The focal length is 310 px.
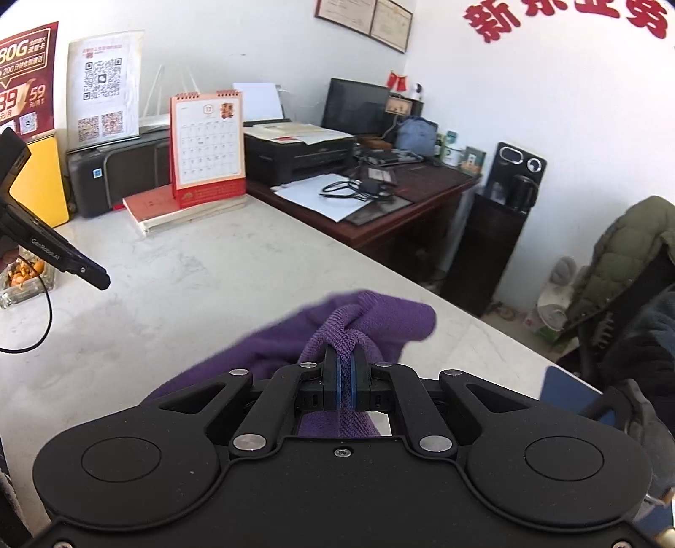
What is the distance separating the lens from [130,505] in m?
0.033

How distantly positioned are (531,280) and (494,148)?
83.8 centimetres

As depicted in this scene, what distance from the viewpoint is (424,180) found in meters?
1.254

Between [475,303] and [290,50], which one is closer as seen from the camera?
[290,50]

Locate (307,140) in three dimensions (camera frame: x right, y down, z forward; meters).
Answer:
(-0.109, -0.429, 0.915)

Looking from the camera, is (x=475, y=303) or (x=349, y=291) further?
(x=475, y=303)

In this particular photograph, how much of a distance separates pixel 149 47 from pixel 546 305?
2239 mm

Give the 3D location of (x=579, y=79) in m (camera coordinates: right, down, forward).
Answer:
(1.286, -1.080, 1.082)

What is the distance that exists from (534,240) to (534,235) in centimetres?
2.9

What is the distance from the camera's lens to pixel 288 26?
100.0 centimetres

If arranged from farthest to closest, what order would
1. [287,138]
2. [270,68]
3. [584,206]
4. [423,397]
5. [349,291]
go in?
[584,206] → [270,68] → [287,138] → [349,291] → [423,397]

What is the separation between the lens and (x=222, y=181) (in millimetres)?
660

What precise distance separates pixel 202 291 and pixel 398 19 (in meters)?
1.945

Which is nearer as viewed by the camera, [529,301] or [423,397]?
[423,397]

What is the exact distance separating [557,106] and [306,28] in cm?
136.7

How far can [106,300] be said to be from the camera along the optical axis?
0.403 metres

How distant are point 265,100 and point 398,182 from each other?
0.610 m

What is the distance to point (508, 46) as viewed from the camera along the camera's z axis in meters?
1.258

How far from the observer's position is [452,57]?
4.931 ft

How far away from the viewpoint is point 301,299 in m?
0.488

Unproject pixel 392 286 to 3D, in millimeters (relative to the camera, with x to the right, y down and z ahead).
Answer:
(87, 15, 549)

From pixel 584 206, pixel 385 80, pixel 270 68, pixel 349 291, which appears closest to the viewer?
pixel 349 291

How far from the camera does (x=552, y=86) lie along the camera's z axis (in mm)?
1209
